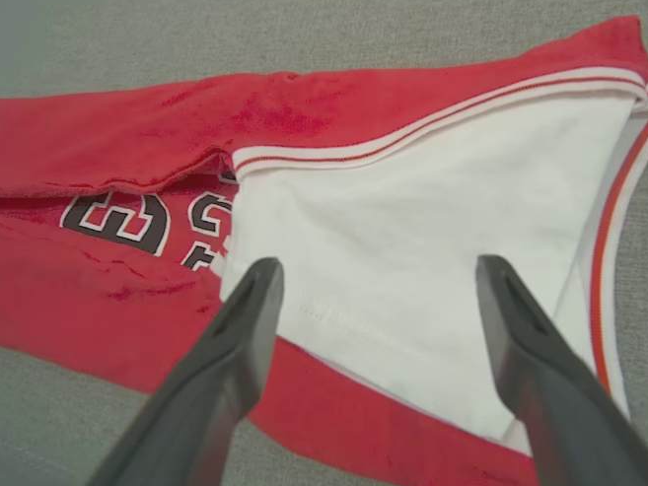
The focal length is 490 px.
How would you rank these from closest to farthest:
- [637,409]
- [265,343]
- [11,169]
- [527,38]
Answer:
[265,343], [637,409], [527,38], [11,169]

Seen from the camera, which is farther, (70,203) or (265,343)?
(70,203)

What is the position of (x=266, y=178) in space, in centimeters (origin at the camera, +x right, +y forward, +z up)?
(-2.3, 19.4, 2.5)

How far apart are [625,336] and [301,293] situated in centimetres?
11.4

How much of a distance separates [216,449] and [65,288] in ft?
0.734

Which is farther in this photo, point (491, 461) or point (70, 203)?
point (70, 203)

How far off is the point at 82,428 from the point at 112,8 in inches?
12.10

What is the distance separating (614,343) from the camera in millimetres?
158

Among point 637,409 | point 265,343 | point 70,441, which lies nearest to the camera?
point 265,343

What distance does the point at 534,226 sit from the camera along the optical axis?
163 mm

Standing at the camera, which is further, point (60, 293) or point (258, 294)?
point (60, 293)

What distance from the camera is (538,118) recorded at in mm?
162

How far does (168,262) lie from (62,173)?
108 mm

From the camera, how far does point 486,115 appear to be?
0.172 metres

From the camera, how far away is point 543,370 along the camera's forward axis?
0.077 m

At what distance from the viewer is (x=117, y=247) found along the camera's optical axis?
0.257m

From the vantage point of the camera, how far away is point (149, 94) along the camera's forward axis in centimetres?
28.8

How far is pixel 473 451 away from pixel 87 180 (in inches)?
9.53

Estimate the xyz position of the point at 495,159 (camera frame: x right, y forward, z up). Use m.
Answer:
(0.060, 0.165, 0.029)

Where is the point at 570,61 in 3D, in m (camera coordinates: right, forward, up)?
(0.090, 0.170, 0.067)

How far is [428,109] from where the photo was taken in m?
0.198

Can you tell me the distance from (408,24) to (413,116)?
76 mm

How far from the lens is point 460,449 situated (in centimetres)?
15.7
